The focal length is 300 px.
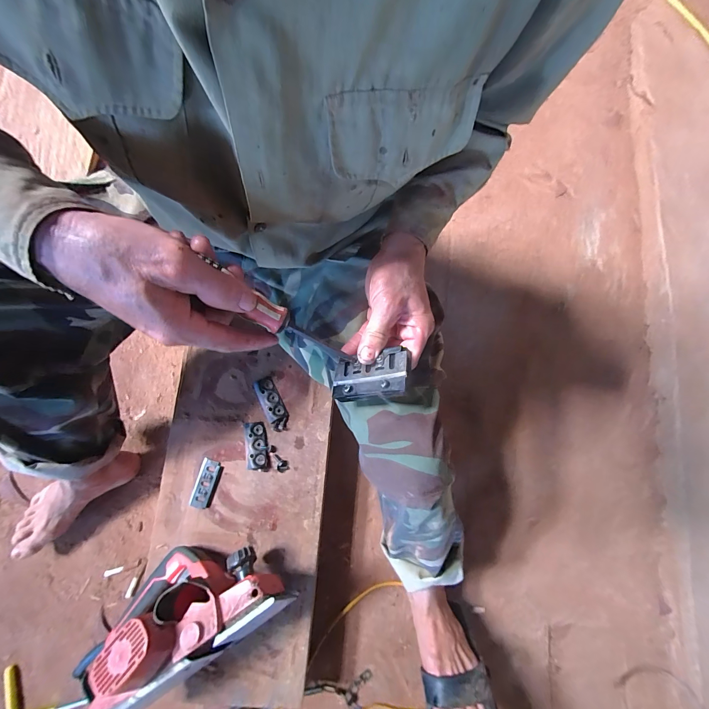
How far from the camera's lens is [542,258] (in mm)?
710

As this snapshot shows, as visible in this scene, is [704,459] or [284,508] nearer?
[284,508]

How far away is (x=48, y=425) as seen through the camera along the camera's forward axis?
410 millimetres

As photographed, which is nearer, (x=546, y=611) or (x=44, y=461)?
(x=44, y=461)

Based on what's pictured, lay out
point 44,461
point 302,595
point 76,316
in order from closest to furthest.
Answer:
1. point 76,316
2. point 44,461
3. point 302,595

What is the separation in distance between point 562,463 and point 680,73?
948 millimetres

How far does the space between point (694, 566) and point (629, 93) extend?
1027 mm

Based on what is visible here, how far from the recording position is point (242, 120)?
181 millimetres

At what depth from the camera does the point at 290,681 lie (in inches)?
18.77

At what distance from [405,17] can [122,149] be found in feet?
0.660

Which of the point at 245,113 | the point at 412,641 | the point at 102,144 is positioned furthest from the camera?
the point at 412,641

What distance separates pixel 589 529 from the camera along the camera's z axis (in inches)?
23.74

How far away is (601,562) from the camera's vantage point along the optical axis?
23.16 inches

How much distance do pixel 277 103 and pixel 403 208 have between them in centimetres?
16.1

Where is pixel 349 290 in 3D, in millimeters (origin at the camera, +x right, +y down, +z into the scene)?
(-6, -79, 373)

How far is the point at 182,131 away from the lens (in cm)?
20.6

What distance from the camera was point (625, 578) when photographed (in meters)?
0.580

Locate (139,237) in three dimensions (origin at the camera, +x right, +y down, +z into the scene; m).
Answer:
(-0.132, -0.071, 0.185)

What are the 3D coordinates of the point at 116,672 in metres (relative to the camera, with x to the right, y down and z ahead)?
(-0.274, 0.366, 0.348)

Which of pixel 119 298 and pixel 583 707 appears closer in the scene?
pixel 119 298

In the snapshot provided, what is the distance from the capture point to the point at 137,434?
0.614 metres

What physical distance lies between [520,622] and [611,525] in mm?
259

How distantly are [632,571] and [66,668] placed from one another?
41.07 inches
